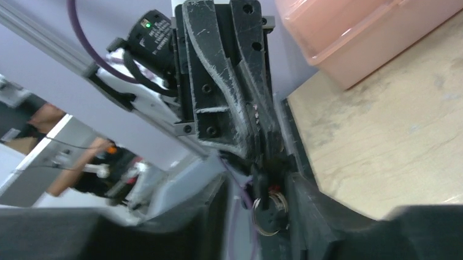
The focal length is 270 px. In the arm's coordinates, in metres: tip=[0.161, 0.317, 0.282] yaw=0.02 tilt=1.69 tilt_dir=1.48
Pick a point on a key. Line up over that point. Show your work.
Key: at (262, 186)
Going straight down, the gripper lands at: (259, 164)
Offset right in the image ≈ 0.003 m
Offset up in the image ≈ -0.017 m
Image right, in the arm's axes = (cos(yaw), sin(yaw)) = (cos(0.02), sin(0.02)) = (1.000, 0.020)
Image up, in the arm's axes = (-sin(yaw), cos(yaw)) = (-0.020, 1.000)
Move = offset right × image right + offset up × image up = 0.003 × (1.000, 0.020) + (-0.017) × (-0.020, 1.000) = (0.003, -0.017) m
Target = tip + move = (0.161, 0.317) + (0.003, -0.017) = (0.164, 0.300) m
Length of the move = √(0.003² + (-0.017)²) = 0.017 m
Lined up to begin with (within 0.02 m)? 0.017 < 0.02, so yes
